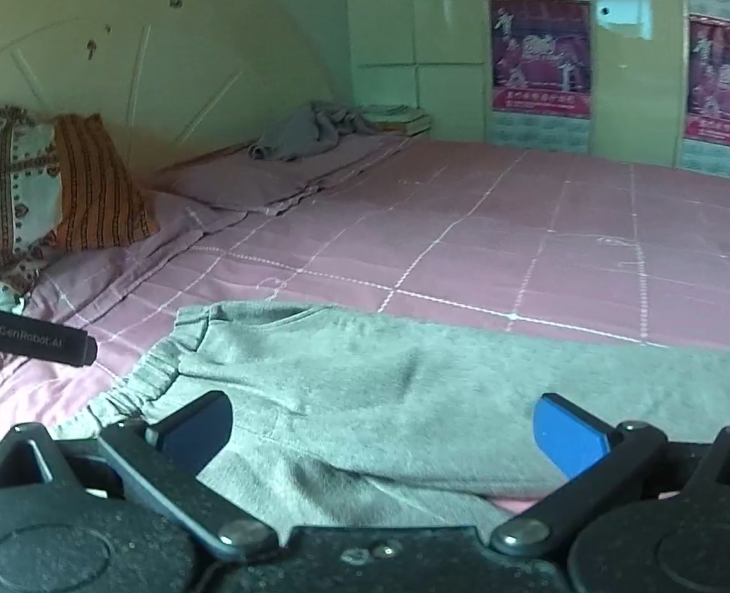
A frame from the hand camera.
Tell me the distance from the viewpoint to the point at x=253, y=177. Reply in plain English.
102.9 centimeters or so.
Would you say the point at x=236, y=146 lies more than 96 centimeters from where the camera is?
Yes
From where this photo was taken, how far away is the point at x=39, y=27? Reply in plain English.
Maybe 70.5 centimeters.
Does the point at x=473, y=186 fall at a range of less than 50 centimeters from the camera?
No
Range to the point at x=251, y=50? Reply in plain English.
About 129.2 centimeters.
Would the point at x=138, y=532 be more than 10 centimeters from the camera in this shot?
No
